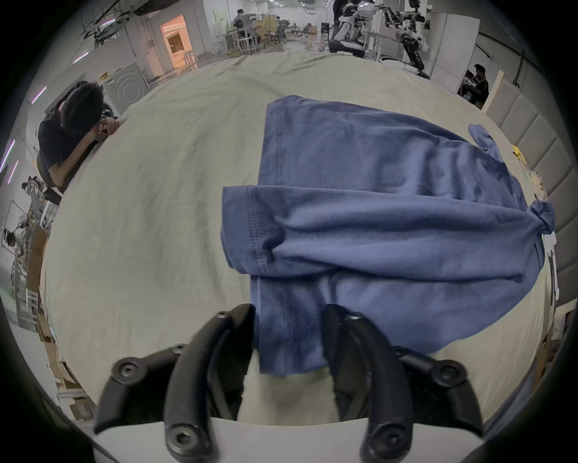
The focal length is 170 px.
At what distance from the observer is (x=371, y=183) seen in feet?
0.43

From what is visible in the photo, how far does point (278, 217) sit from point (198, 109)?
26.7 centimetres

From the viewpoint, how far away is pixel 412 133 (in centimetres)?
15.6

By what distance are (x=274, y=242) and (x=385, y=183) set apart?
0.11 metres

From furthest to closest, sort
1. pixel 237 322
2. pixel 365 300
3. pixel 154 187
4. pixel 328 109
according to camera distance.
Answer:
pixel 328 109, pixel 154 187, pixel 365 300, pixel 237 322

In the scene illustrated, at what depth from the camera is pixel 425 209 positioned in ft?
0.40

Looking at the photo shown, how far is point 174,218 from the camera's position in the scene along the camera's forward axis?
13.3 centimetres

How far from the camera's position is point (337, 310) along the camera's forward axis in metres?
0.12

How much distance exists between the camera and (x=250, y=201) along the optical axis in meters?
0.14

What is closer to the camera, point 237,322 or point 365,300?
point 237,322

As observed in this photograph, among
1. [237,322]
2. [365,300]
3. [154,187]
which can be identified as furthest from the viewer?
[154,187]

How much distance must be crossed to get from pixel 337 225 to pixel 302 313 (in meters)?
0.08

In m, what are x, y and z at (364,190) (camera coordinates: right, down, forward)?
(0.062, -0.034, 0.130)

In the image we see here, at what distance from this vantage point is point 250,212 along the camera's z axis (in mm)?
136

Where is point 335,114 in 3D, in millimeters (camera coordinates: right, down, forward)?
(57, -145, 175)

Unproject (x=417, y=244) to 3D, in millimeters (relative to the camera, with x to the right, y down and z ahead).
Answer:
(114, 10, 124)

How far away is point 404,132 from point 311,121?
0.12m

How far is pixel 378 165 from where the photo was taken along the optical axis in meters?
0.14

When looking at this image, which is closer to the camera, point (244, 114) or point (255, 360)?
point (255, 360)

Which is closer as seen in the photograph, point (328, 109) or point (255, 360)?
point (255, 360)

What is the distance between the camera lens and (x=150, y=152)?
7.32 inches

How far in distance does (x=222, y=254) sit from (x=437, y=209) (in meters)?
0.19

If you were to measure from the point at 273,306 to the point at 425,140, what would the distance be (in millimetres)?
258
